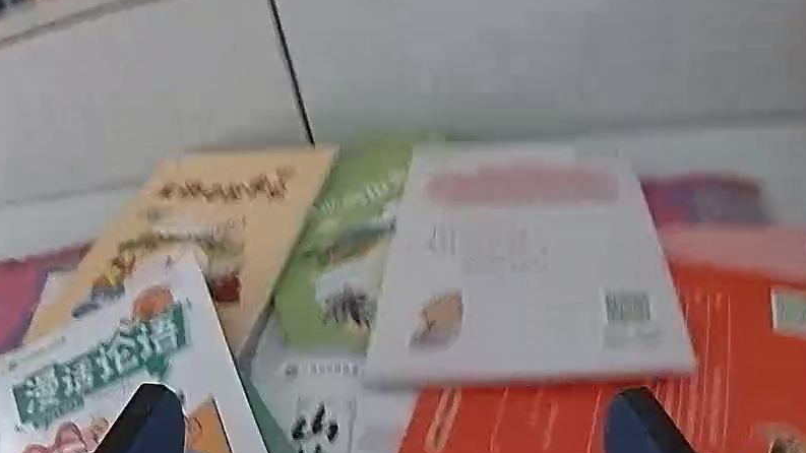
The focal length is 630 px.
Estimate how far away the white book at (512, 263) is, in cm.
36.3
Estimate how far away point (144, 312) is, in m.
0.355
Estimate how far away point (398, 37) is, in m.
0.452
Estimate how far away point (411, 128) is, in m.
0.503
